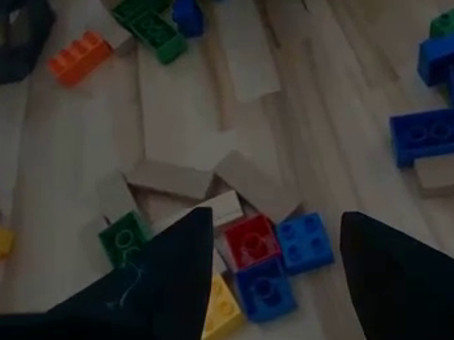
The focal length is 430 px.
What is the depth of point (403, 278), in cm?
7.5
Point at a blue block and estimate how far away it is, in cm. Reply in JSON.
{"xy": [444, 131], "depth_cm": 30.1}
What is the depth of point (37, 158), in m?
0.42
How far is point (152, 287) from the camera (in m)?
0.07
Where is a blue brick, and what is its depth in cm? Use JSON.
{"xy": [265, 290], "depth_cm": 27.8}
